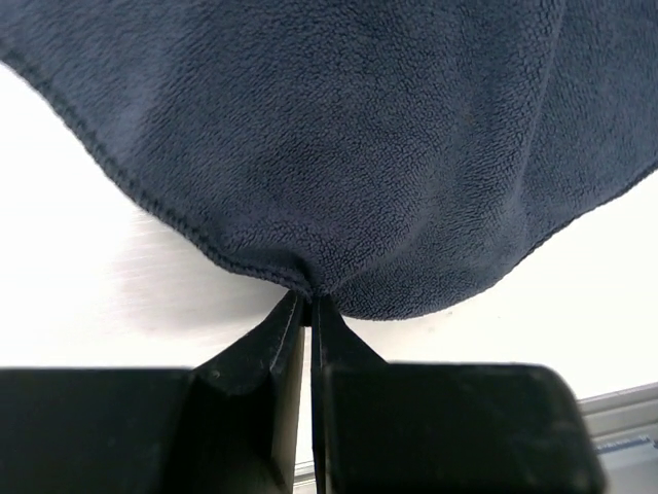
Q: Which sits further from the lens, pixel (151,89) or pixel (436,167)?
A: Pixel (436,167)
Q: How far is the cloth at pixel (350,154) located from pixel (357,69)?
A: 0.024 meters
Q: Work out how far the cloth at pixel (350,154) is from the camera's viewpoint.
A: 0.125 meters
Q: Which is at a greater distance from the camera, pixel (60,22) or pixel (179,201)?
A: Pixel (179,201)
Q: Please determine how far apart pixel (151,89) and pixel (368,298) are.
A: 0.100 meters
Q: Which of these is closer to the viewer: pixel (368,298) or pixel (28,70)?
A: Pixel (28,70)
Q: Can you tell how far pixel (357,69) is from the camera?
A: 0.114 meters
